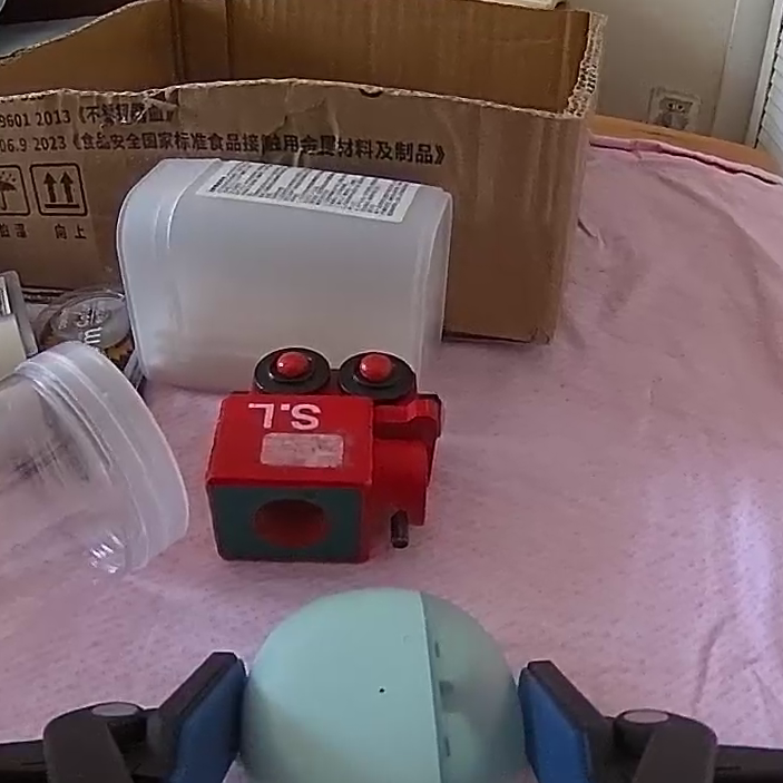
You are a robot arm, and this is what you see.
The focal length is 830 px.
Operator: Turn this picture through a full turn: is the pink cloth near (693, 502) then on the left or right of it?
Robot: right
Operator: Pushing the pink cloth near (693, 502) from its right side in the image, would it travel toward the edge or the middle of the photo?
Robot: the middle
